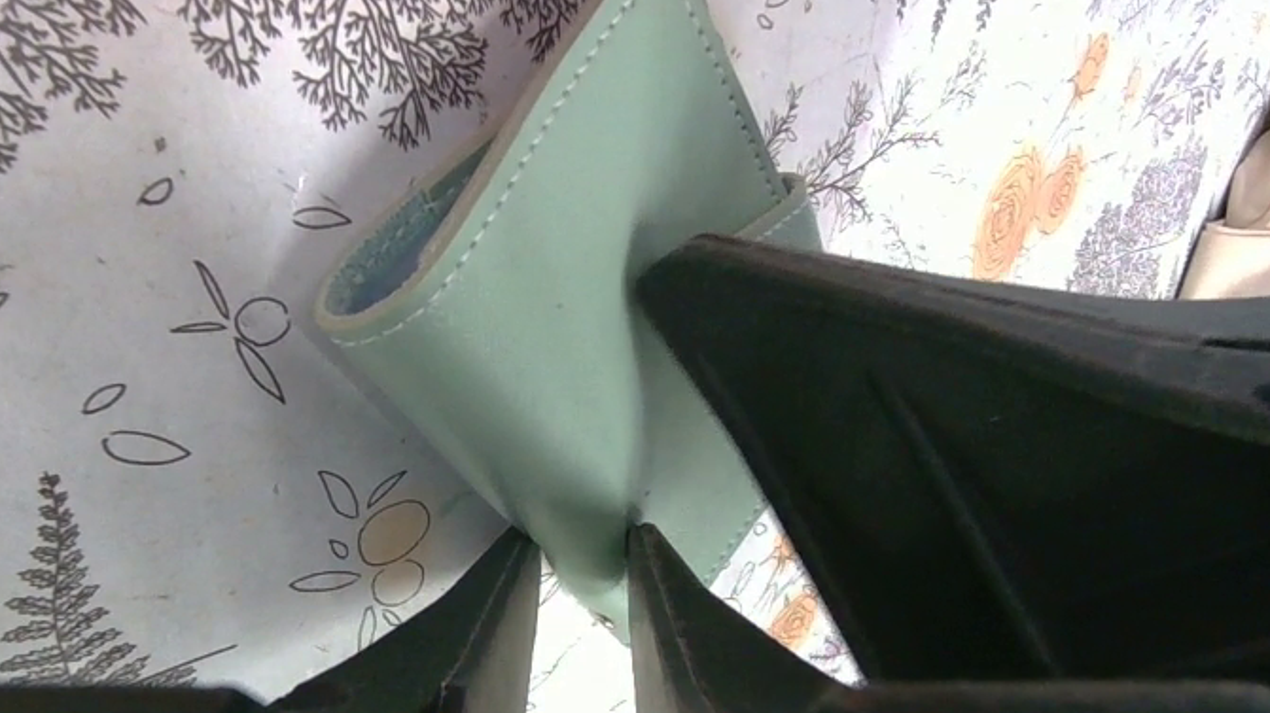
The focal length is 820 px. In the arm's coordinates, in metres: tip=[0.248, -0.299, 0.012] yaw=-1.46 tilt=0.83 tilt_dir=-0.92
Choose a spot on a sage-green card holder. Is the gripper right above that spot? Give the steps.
Sage-green card holder: pixel (546, 311)
Where the gripper would land: (583, 534)
Offset right in the picture ≈ -0.012 m
Offset up in the picture ≈ 0.048 m
Picture right, in the arm's axes = (cos(yaw), sin(yaw)) = (cos(-1.46), sin(-1.46)) = (0.111, -0.994)
Picture up, in the arm's axes = (-sin(yaw), cos(yaw)) = (0.994, 0.111)
Move = offset right · picture right + offset up · picture up = -0.012 · (0.111, -0.994) + 0.048 · (0.994, 0.111) = (0.046, 0.017) m
Target = tip + move = (0.248, -0.299) + (0.046, 0.017) = (0.294, -0.282) m
Length of the move = √(0.046² + 0.017²) = 0.049 m
Lined up (within 0.02 m)? 0.049 ≥ 0.02, so no
